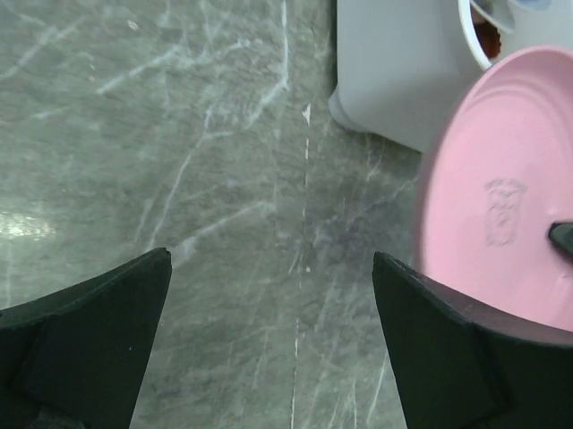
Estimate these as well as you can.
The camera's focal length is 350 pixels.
Prompt: Lateral shift needed to align the end effector with the pink plate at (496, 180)? Use a full sentence.
Response: Taken left-right from the claw, the pink plate is located 13.8 centimetres right.

Prompt: What's the remaining forward stroke to the pink plate? Use a full sentence.
Response: Along the gripper's pointing direction, the pink plate lies ahead of the fingertips by 7.7 centimetres.

